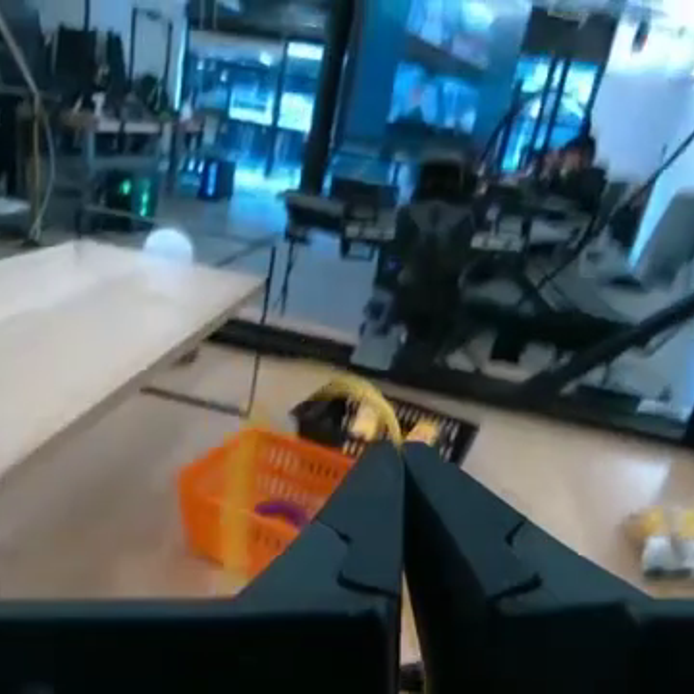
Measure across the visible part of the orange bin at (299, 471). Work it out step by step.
Real span ≈ 12.2 cm
Edges: (194, 548), (303, 439)
Span in pixels = √((303 - 194)² + (548 - 439)²) = 154 px
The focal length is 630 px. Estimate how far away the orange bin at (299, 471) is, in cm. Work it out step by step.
Depth = focal length · real span / span in pixels = 630 · 12.2 / 154 = 49.9 cm
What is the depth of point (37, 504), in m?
0.471
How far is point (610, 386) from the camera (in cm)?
88.5
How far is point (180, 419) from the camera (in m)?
0.631
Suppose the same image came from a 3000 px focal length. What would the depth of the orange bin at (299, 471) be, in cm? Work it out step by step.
Depth = focal length · real span / span in pixels = 3000 · 12.2 / 154 = 237.7 cm
